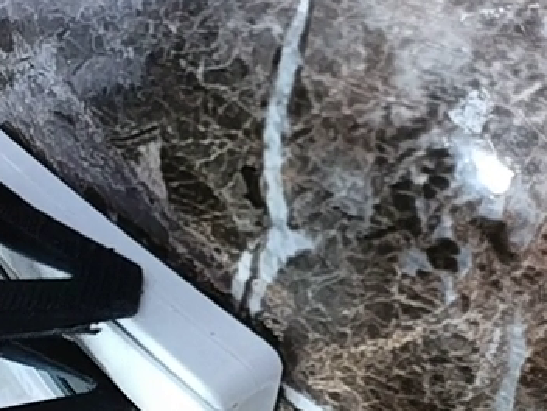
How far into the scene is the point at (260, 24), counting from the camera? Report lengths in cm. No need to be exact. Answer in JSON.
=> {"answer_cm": 9}
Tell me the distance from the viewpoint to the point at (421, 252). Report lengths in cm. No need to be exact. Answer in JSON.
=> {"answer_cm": 8}
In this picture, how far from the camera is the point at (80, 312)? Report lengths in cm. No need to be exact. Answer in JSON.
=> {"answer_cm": 11}
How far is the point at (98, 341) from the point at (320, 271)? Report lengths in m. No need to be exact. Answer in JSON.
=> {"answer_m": 0.06}
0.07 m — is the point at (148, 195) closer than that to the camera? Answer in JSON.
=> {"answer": false}
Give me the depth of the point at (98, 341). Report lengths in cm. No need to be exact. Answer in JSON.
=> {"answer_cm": 13}
